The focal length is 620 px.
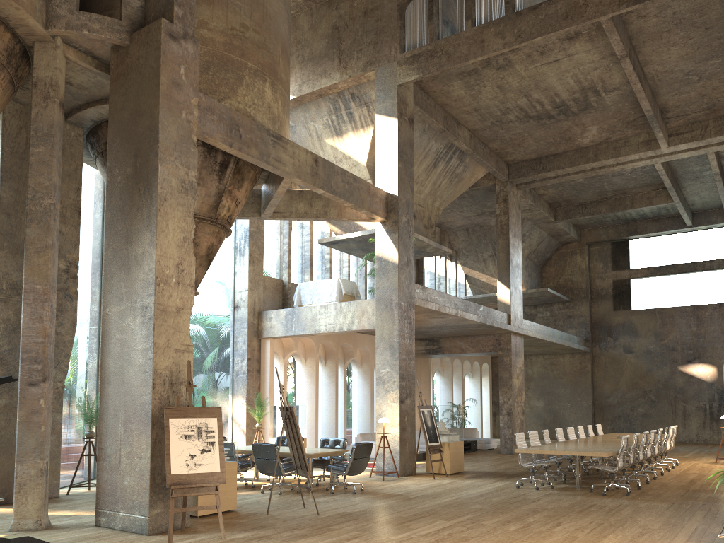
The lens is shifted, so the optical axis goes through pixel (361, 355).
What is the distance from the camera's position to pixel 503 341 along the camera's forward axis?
19.9 meters

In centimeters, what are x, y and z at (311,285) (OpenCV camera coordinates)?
(-134, -186, 1647)

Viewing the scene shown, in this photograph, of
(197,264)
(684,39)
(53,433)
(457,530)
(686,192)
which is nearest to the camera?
(457,530)

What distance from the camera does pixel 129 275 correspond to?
7.95 meters

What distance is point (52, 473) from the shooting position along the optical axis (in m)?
10.4

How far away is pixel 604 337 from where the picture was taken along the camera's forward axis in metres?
27.3

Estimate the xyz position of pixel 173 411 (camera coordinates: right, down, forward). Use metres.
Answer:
(-2.24, 0.67, 7.40)

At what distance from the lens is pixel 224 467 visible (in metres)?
7.48

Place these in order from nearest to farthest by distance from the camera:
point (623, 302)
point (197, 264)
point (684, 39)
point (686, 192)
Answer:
point (197, 264), point (684, 39), point (686, 192), point (623, 302)

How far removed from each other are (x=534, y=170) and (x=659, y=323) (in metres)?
10.5

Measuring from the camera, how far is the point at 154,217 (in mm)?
7737

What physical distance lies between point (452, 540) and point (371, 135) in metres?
11.6

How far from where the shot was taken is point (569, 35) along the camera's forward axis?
13171mm

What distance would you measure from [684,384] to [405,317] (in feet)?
55.5

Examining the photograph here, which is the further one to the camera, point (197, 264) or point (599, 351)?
point (599, 351)

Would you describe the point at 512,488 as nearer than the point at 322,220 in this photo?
Yes

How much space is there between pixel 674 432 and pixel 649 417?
10.9 metres

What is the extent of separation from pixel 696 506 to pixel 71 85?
1155cm

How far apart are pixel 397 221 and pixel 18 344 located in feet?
26.0

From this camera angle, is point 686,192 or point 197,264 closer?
point 197,264

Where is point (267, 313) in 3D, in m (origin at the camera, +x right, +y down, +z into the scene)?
(-2.49, -1.11, 16.40)

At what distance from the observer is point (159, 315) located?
7.67m

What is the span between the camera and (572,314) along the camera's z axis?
27.8m
